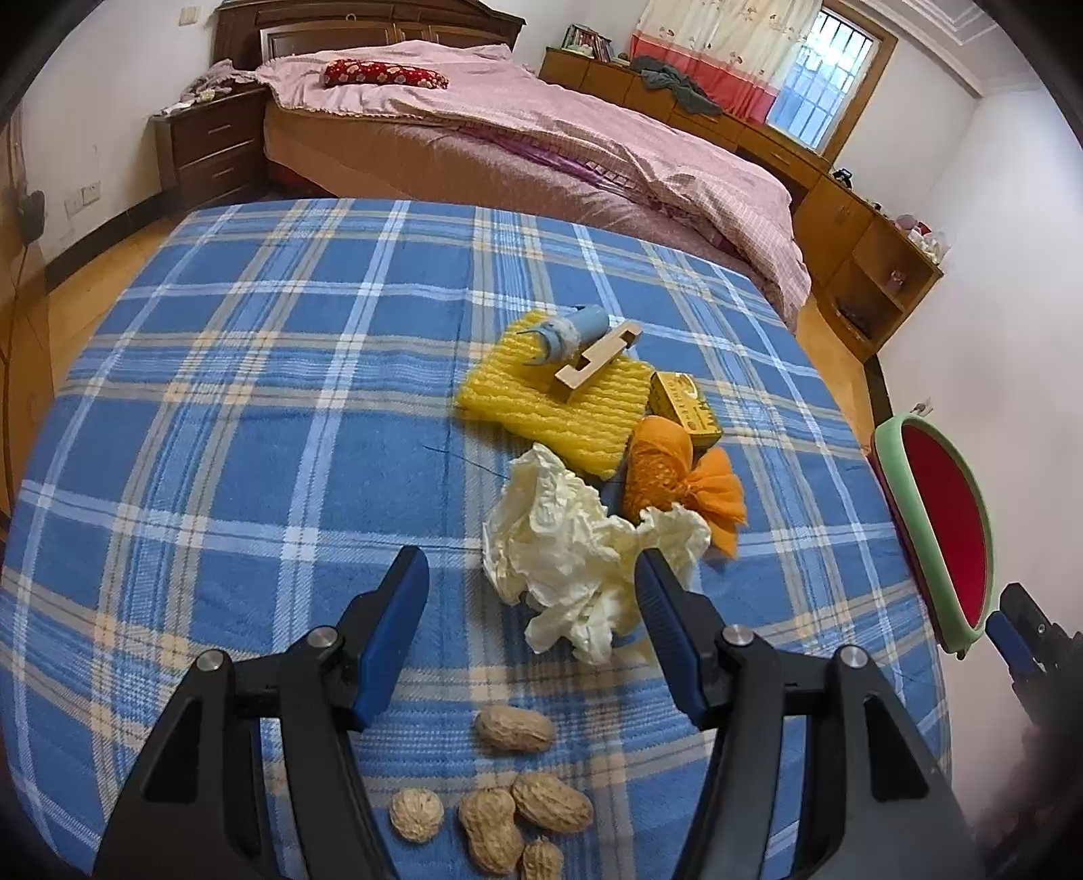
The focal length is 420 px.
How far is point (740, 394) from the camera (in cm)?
24.7
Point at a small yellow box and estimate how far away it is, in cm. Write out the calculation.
Position in the image: (683, 406)
Edge pixels: (650, 377), (721, 438)
Apparent span = √((721 - 650)² + (438 - 377)²) = 94 px
True span ≈ 4.8 cm
Depth = focal length · true span / apparent span = 420 · 4.8 / 94 = 21.4 cm
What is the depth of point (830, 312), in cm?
199.9
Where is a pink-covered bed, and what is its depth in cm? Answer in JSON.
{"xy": [541, 135], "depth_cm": 74.3}
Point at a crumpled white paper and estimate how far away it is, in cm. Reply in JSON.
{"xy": [575, 562], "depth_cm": 11.3}
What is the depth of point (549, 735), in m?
0.107
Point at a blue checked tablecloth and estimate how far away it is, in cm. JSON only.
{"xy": [271, 406], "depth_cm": 15.5}
